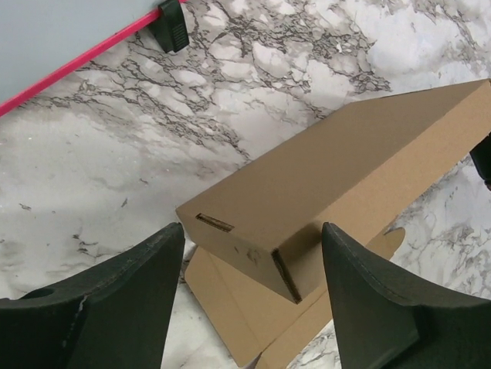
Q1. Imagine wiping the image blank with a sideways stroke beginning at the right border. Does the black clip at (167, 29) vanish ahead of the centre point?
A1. no

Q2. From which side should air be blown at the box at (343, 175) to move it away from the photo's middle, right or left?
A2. left

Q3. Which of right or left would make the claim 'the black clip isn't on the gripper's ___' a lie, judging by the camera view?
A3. left

